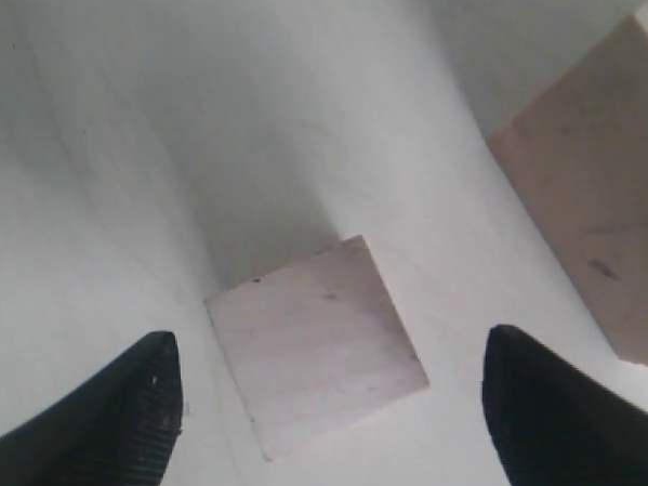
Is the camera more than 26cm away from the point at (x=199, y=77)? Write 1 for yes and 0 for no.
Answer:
0
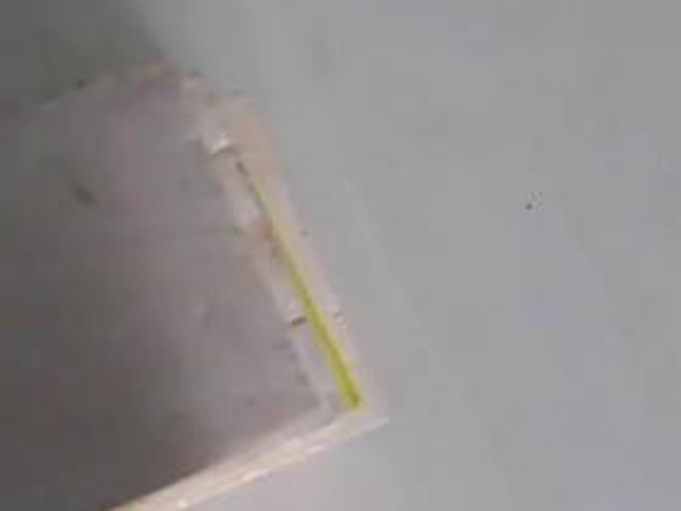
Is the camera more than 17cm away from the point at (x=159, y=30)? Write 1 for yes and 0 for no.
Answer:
1
